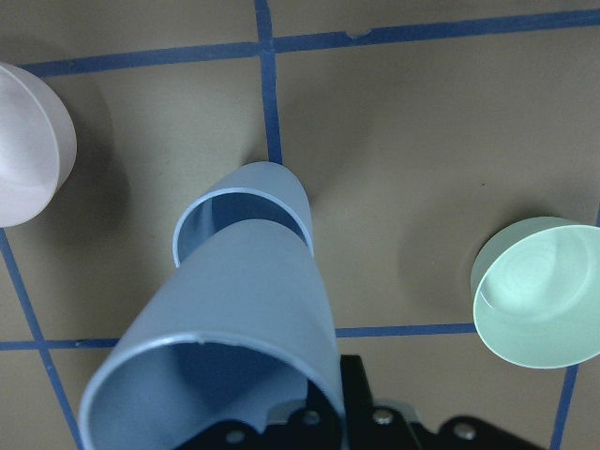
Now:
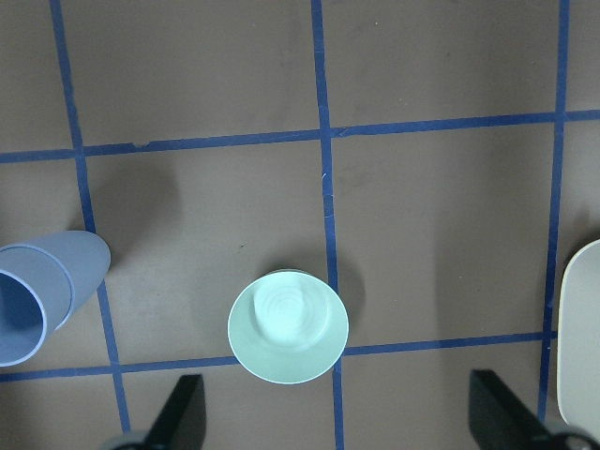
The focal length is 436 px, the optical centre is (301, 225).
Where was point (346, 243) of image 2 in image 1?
out of view
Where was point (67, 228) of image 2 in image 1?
[245, 159]
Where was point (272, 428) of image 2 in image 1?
[480, 407]
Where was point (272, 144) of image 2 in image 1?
[555, 32]
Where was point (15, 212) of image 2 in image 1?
[175, 135]
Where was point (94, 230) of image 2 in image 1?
[280, 161]
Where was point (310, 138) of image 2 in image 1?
out of view
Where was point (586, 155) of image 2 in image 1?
out of view
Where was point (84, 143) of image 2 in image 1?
[275, 33]
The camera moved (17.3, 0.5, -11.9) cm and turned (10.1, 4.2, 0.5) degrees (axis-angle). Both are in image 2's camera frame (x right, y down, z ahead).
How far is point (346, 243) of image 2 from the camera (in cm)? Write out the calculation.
Match in image 1: out of view, so can't triangulate
Depth by eye: about 45.7 cm
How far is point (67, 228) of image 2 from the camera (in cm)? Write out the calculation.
Match in image 1: (245, 159)
Lens distortion: small
Corrected for the turn = (245, 159) rotated by (-10.1, -4.2, -0.5) degrees = (213, 237)
Shift in x = 213 - 67 = 146 px
Pixels from centre = 213 - 301 = -88 px
Depth = (focal length * move right - pixels from centre * move ahead) / shift = (436 * 17.3 - (-88) * (-11.9)) / 146 = (7542.8 - 1047.2) / 146 = 6495.6 / 146 = 44.5 cm
